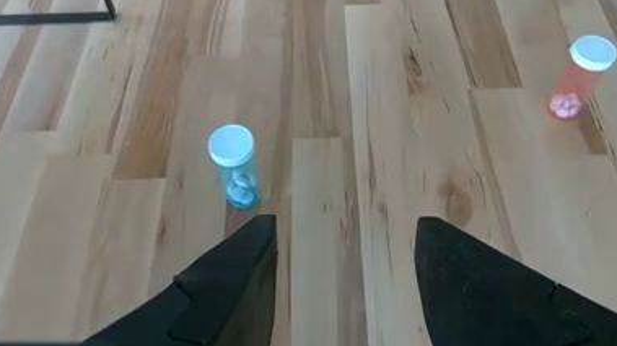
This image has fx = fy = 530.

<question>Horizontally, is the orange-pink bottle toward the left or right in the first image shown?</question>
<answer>right</answer>
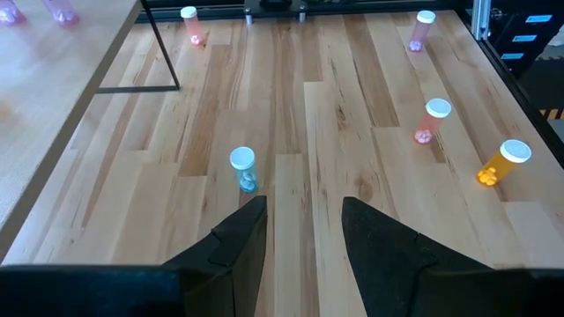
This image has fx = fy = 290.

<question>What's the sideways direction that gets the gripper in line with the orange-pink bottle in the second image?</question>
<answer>right</answer>
